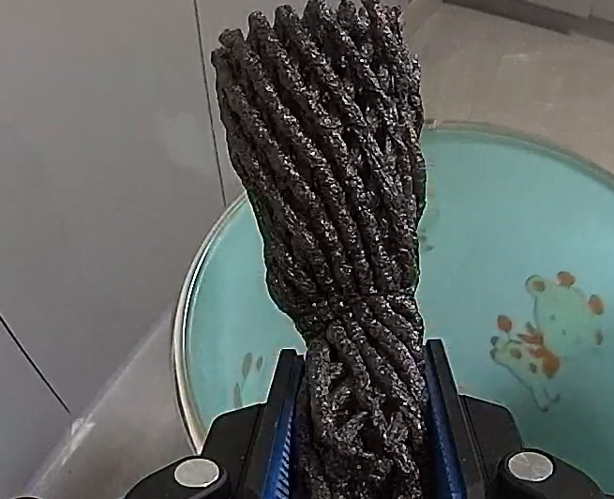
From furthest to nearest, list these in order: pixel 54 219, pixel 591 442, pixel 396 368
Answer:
pixel 54 219, pixel 591 442, pixel 396 368

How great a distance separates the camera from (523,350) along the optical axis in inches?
13.71

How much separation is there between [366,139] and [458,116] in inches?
49.63

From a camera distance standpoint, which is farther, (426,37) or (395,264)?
(426,37)

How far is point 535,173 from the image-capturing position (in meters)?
0.275

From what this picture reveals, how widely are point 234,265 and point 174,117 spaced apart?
527mm

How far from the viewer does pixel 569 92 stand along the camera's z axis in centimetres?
138.3

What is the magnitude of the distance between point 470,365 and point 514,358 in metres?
0.035

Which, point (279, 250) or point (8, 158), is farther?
point (8, 158)

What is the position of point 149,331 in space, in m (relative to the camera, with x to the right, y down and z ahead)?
(-0.237, 0.124, 0.845)

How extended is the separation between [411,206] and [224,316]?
0.123m

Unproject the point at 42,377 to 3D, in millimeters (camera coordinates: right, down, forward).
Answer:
(-324, 158, 645)

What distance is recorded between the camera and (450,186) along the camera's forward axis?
29.8 cm

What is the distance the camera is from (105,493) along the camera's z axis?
69.7 centimetres

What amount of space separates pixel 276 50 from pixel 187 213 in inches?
28.63

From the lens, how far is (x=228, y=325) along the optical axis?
22.8 cm

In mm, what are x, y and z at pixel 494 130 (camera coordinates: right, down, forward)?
(93, -59, 275)

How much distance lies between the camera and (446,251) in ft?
1.073

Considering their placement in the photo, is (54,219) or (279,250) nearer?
(279,250)

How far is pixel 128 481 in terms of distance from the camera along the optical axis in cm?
70.9

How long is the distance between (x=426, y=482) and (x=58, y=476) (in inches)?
30.00

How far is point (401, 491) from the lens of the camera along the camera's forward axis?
0.092 meters

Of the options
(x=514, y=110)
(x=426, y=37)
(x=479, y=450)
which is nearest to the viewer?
(x=479, y=450)
